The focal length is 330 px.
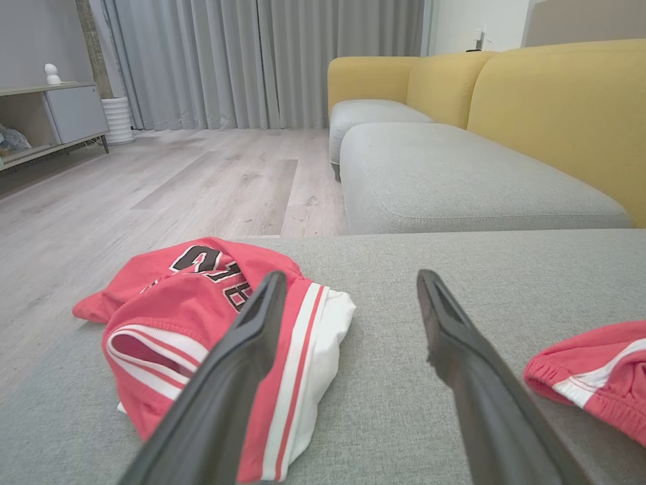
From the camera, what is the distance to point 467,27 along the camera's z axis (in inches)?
87.89

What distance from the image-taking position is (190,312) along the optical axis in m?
0.245

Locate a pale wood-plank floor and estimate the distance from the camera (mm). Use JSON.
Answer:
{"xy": [122, 195], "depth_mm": 1819}

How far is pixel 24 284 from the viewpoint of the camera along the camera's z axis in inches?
43.07

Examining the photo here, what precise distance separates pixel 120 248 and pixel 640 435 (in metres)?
1.465

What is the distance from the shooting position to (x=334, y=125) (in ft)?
6.292

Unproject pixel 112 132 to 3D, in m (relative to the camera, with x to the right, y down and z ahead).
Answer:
(-1.766, -0.925, 2.910)

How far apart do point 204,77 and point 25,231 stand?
2602 mm

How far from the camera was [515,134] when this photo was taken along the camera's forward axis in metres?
1.162

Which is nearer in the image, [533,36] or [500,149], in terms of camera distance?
[500,149]

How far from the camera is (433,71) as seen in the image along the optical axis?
2040 millimetres

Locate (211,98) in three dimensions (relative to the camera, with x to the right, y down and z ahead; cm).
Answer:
(-115.3, -150.1, 358.1)

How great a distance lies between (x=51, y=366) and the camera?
30.3cm

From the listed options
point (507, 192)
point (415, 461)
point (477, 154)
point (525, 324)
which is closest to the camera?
point (415, 461)

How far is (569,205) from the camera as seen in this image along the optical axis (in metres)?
0.639

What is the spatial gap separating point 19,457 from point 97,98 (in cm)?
300.2

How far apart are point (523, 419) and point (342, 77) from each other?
3132 millimetres

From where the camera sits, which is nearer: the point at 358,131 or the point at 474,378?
the point at 474,378
